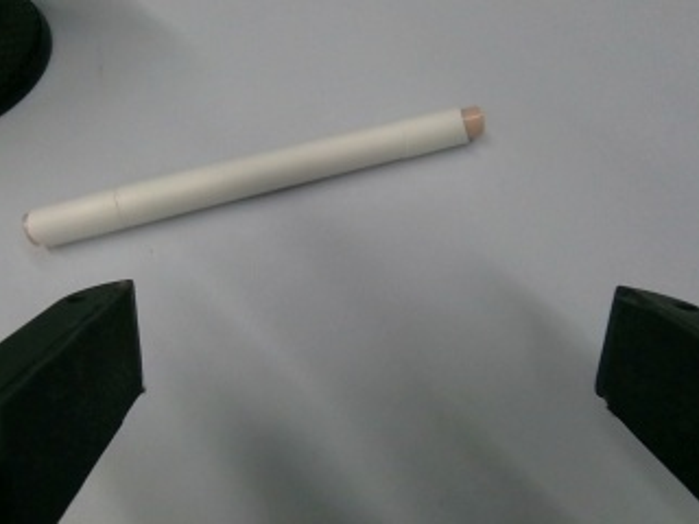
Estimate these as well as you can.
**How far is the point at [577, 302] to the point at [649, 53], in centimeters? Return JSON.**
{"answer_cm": 11.1}

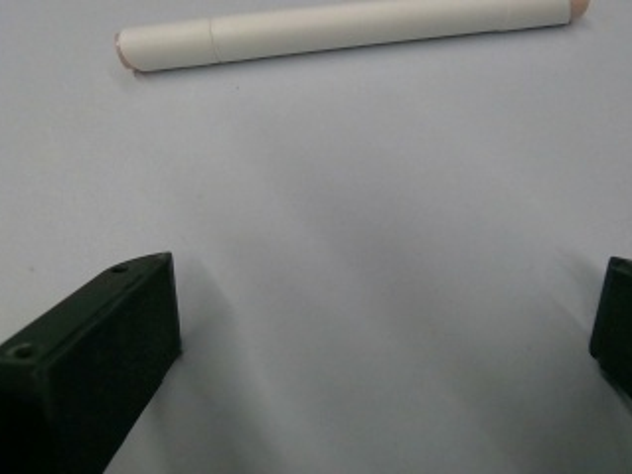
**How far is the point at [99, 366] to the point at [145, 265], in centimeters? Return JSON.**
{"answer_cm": 2.1}

